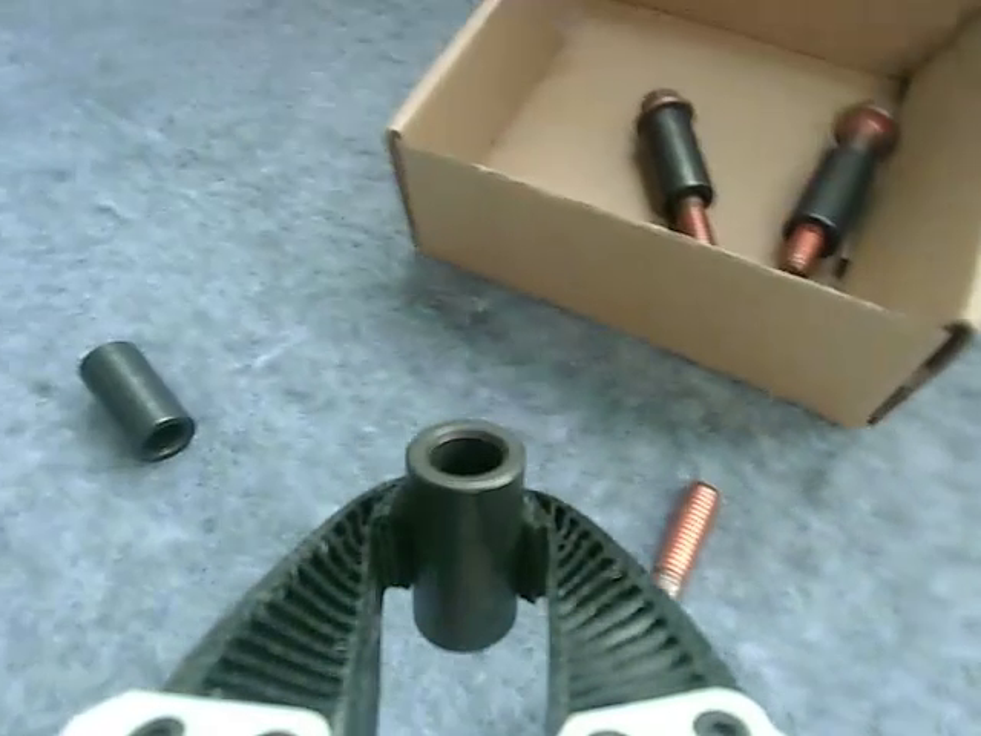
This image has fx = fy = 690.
Prompt: What's the end-to-end length of the loose sleeve at <140, 402>?
Response: 38 mm

Prompt: Tell me the distance between the loose bolt at <685, 537> and the box at <613, 276>.
Response: 73 mm

